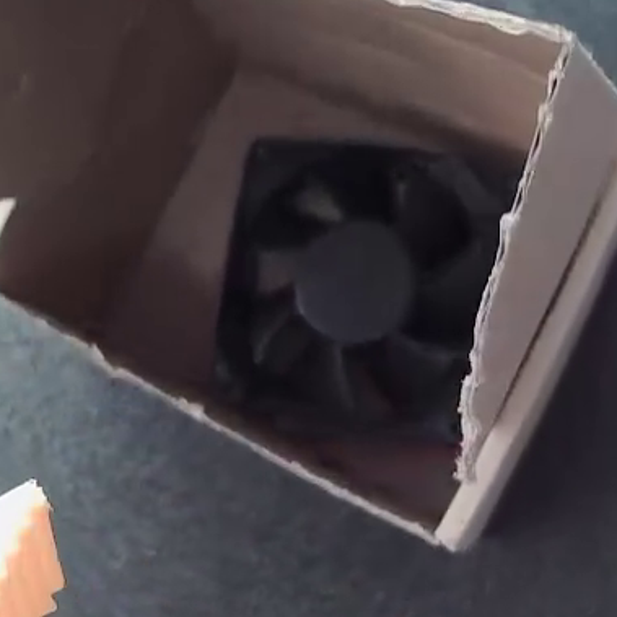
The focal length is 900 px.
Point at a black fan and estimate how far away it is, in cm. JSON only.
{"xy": [363, 256], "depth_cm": 27.8}
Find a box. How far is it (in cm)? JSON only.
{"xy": [95, 96], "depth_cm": 27.0}
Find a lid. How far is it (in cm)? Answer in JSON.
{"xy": [2, 48], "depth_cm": 21.5}
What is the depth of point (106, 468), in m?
0.34
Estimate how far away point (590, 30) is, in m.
0.32
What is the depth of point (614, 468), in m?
0.30
